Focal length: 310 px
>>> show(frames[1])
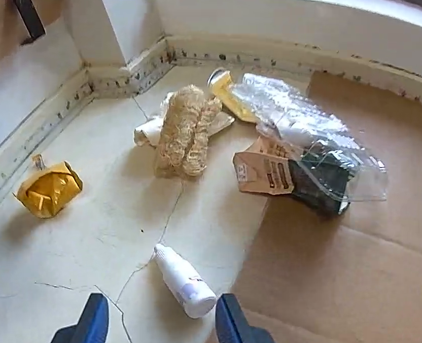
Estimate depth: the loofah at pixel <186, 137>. 10.9 in
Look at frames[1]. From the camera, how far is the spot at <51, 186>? 11.5 in
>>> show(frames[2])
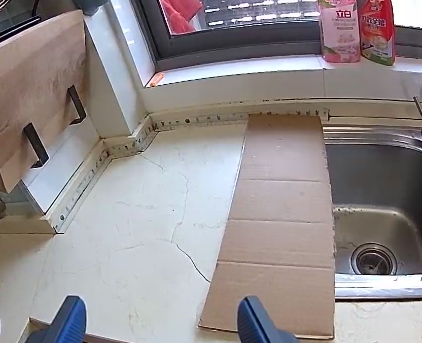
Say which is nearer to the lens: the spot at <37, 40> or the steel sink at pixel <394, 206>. the spot at <37, 40>
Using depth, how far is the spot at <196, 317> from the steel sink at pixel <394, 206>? 22.1 in
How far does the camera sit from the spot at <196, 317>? 14.0 in
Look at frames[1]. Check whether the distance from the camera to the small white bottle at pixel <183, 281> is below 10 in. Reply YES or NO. YES
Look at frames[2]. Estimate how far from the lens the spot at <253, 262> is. 15.7 in
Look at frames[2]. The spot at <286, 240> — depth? 16.6 in
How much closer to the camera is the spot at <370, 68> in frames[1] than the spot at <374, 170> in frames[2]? 10.5 in
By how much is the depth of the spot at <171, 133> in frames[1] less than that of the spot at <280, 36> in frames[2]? 18.3 in
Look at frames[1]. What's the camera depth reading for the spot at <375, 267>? 8.5 in
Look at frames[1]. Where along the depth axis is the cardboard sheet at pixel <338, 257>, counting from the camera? 8.9 in
